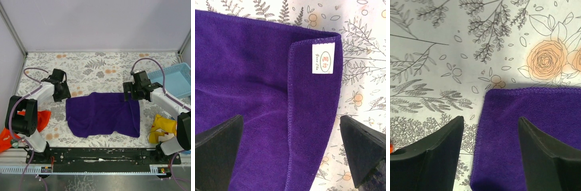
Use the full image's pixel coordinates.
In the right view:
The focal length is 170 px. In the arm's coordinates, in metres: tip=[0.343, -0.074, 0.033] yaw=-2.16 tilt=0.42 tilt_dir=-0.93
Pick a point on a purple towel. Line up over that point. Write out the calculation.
Purple towel: at (570, 119)
Going straight down, the gripper lands at: (486, 104)
Gap right in the picture: about 0.100 m
Gap up in the picture: about -0.031 m
Picture right, in the arm's axes = (cos(yaw), sin(yaw)) = (cos(-2.16), sin(-2.16)) = (-0.556, -0.831)
Picture up, in the arm's axes = (-sin(yaw), cos(yaw)) = (0.831, -0.556)
Move = gap right * picture right + gap up * picture up = 0.100 * (-0.556, -0.831) + (-0.031) * (0.831, -0.556) = (-0.081, -0.066) m
Goal = tip + move = (0.343, -0.074) + (-0.081, -0.066) = (0.262, -0.140) m
Length of the move = sqrt((-0.081)^2 + (-0.066)^2) = 0.104 m
Lined up before the move (within 0.02 m)? 0.104 >= 0.02, so no
